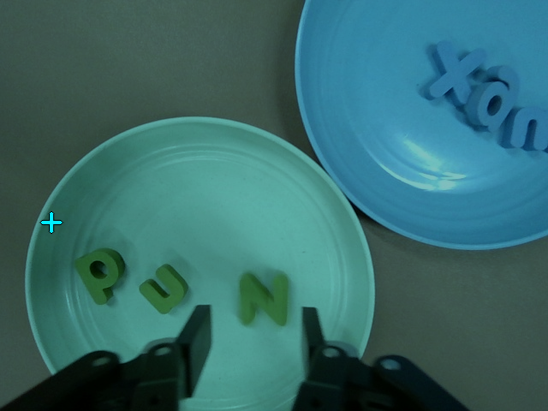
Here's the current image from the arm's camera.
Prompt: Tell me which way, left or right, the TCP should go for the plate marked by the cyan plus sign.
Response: Should be left.

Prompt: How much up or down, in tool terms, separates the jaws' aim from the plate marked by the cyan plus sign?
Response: About 5.3 centimeters up.

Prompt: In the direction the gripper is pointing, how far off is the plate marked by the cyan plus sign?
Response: 2.6 centimeters from the fingertips.

